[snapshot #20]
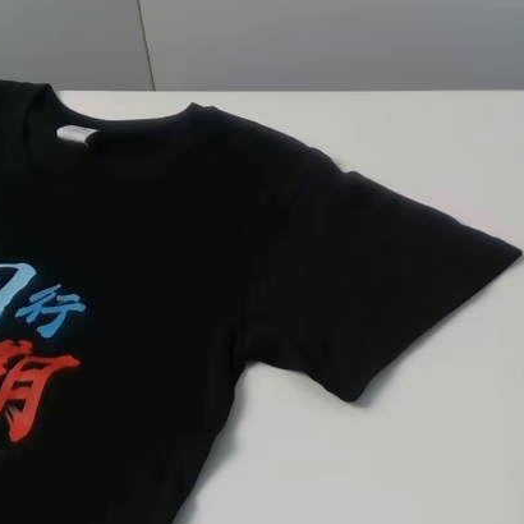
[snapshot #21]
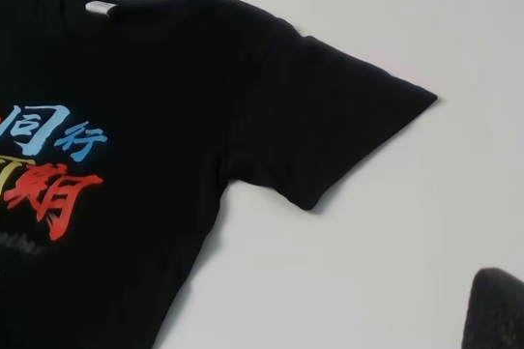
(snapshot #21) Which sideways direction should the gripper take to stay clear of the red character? right
